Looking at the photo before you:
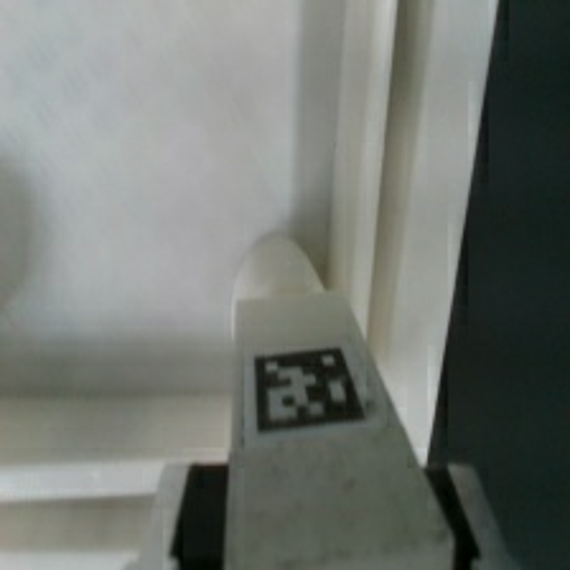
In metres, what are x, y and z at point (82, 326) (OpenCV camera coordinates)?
(-0.070, 0.009, 0.137)

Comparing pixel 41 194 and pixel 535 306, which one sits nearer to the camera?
pixel 41 194

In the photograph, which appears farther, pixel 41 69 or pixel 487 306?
pixel 487 306

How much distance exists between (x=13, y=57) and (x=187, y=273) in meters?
0.062

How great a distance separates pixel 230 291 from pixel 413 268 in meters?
0.063

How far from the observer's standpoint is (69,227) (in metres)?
0.131

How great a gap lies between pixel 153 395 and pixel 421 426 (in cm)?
9.5

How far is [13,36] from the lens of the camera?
0.119 m

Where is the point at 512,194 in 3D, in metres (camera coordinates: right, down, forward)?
(0.091, -0.020, 0.164)

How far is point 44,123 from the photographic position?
0.125 m

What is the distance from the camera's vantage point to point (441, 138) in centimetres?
12.1

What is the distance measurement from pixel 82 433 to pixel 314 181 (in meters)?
0.091

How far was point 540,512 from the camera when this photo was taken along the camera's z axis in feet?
0.647

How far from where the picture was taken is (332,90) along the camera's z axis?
139 mm

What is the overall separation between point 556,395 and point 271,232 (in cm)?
14.2

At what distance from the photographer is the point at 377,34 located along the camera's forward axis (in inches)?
4.64

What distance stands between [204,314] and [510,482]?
149mm

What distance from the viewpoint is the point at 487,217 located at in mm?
163

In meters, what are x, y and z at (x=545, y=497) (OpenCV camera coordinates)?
(0.125, 0.060, 0.196)

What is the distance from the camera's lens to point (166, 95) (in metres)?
0.130

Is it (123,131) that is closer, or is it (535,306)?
(123,131)
